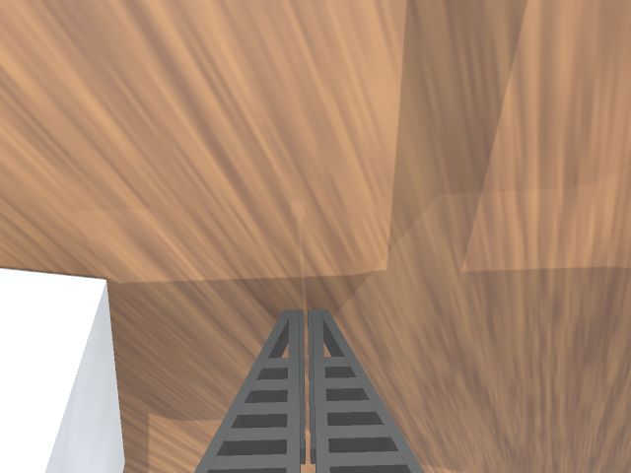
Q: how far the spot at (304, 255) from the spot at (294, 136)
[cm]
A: Around 3.0 centimetres.
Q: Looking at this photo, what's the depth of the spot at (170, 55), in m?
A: Around 0.068 metres.
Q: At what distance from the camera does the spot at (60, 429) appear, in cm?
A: Around 8.1 centimetres.
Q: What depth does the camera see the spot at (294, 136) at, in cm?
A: Around 7.9 centimetres.
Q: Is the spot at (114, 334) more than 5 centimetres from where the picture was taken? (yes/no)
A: Yes.
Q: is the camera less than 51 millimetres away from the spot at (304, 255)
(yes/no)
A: No.
